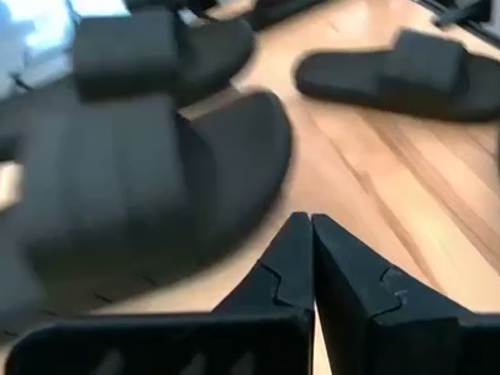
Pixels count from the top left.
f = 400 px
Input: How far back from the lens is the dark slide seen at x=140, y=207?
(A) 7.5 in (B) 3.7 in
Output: (A) 7.5 in
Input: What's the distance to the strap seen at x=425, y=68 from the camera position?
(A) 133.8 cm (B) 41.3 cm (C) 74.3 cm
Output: (B) 41.3 cm
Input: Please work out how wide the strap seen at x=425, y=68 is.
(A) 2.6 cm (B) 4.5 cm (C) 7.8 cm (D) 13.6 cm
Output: (C) 7.8 cm
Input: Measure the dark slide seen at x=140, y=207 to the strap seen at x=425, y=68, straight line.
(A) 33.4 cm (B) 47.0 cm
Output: (A) 33.4 cm
